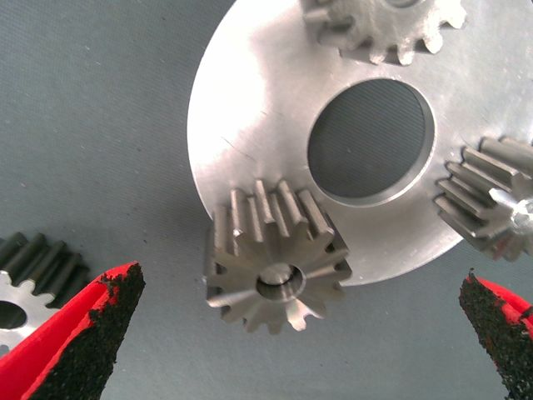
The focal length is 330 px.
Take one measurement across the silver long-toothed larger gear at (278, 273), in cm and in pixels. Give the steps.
Real size ≈ 5.4 cm
Endpoints: (278, 185), (278, 332)
Size in pixels = 332 − 185 = 147 px
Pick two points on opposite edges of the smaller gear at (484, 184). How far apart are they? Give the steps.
Real size ≈ 4.5 cm
Endpoints: (484, 140), (484, 252)
Size in pixels = 252 − 140 = 112 px
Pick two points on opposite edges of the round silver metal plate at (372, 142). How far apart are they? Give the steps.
Real size ≈ 11.5 cm
Endpoints: (188, 142), (478, 142)
Size in pixels = 478 − 188 = 290 px
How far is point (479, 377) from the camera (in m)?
0.228
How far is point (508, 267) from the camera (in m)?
0.180
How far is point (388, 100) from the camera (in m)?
0.126
